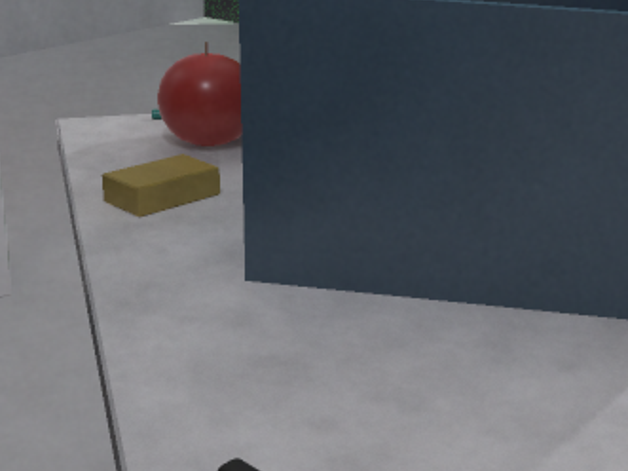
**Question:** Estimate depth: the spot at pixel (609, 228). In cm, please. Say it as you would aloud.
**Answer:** Fifty-eight centimetres

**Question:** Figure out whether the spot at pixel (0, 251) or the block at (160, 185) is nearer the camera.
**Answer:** The block at (160, 185)

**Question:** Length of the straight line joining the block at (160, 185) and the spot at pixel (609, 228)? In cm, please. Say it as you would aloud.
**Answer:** Thirty-one centimetres

